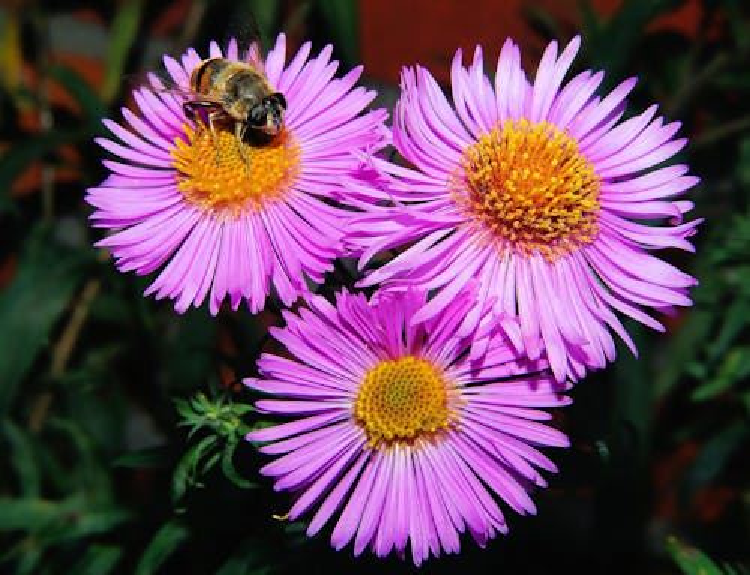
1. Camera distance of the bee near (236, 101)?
roughly 16.5 cm
